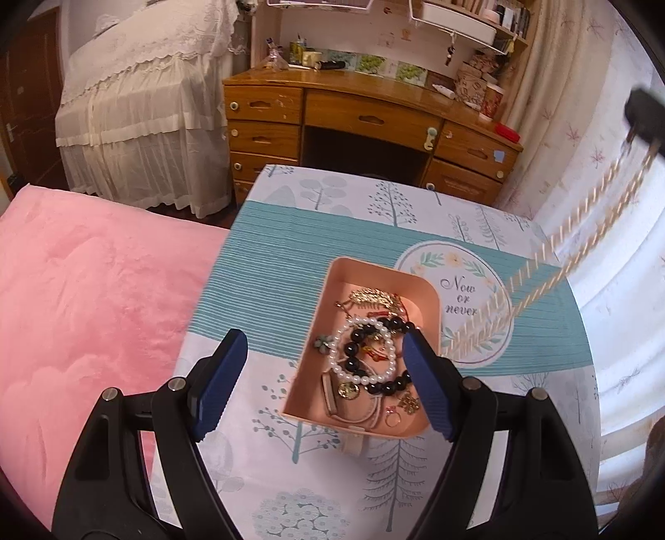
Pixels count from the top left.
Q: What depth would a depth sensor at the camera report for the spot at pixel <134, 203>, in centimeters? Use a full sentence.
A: The range from the camera to the spot at pixel <134, 203> is 115.6 centimeters.
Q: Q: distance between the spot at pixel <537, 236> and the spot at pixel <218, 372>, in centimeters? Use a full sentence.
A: The 3D distance between the spot at pixel <537, 236> and the spot at pixel <218, 372> comes to 65.2 centimeters.
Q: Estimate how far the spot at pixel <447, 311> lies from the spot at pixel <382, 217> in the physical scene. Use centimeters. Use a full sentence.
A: The vector from the spot at pixel <382, 217> to the spot at pixel <447, 311> has a length of 18.1 centimeters.
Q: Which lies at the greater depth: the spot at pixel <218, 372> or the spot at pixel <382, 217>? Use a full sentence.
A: Checking the spot at pixel <218, 372> against the spot at pixel <382, 217>, the farther from the camera turns out to be the spot at pixel <382, 217>.
